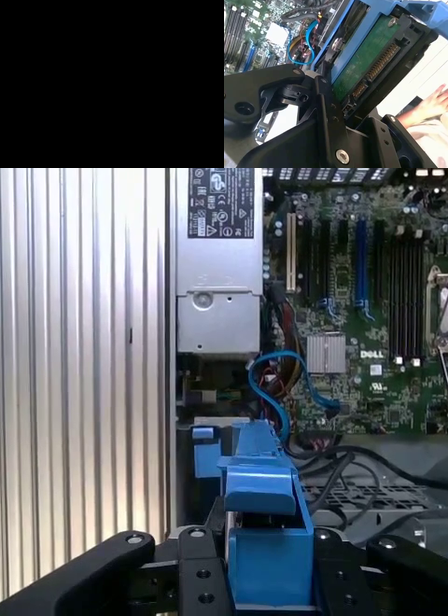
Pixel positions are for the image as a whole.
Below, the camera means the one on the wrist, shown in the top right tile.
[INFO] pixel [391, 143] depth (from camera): 90 mm.
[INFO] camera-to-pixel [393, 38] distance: 92 mm.
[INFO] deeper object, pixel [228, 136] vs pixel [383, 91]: Pixel [383, 91].
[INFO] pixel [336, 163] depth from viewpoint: 61 mm.
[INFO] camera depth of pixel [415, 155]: 95 mm.
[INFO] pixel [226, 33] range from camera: 386 mm.
